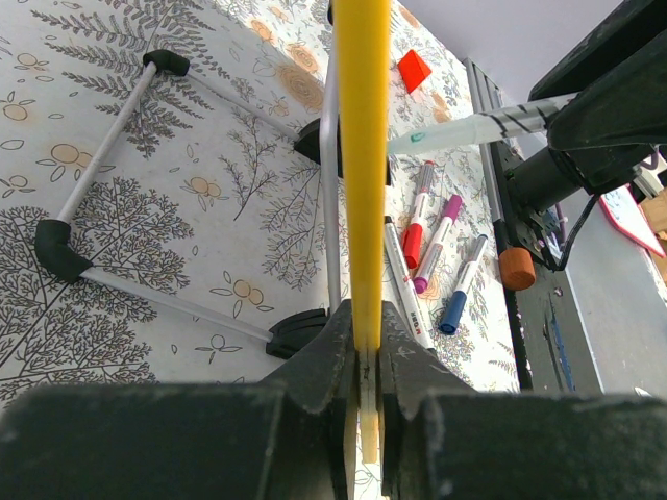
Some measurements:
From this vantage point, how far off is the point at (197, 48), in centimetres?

29.7

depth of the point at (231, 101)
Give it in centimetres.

29.1

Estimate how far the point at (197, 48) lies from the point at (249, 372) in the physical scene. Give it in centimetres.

21.3

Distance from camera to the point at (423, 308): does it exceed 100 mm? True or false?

true

